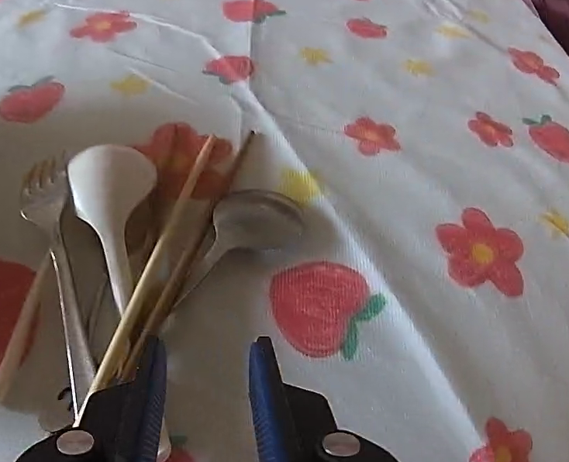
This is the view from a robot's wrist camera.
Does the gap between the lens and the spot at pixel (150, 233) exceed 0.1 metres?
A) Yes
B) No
A
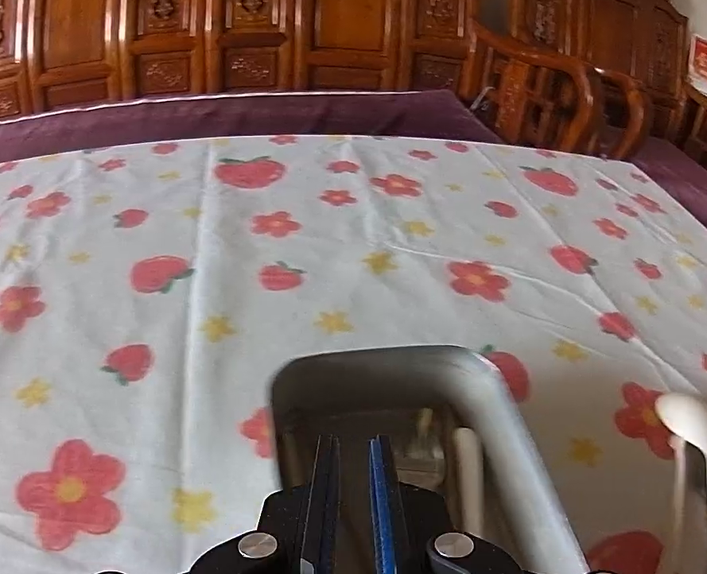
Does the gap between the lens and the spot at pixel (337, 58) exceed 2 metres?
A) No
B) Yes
A
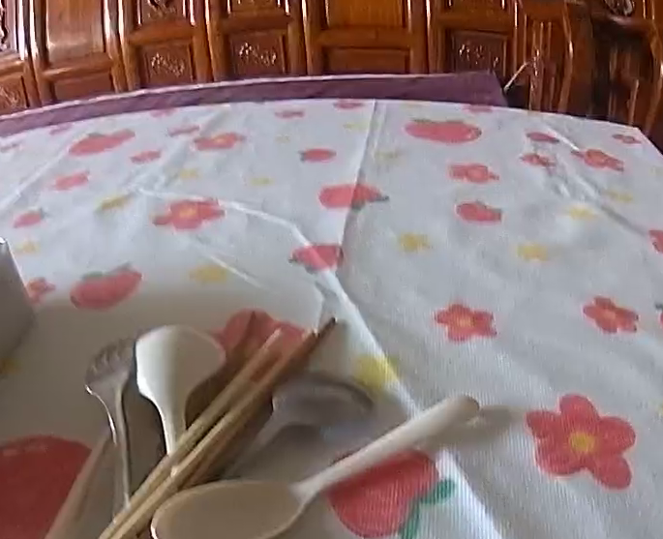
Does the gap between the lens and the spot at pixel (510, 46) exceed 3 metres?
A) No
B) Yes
A
